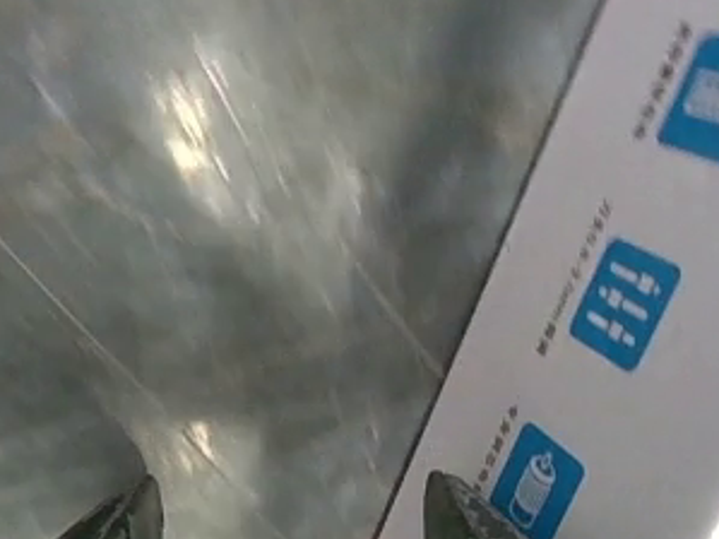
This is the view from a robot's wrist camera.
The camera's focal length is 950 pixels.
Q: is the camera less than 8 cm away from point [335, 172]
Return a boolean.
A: False
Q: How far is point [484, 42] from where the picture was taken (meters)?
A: ~0.148 m.
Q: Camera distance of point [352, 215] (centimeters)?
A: ~14.7 cm.
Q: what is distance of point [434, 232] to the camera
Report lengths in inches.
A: ~6.1 in.
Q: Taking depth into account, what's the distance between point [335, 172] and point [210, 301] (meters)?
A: ~0.027 m.
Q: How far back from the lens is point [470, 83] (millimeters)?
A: ~149 mm.
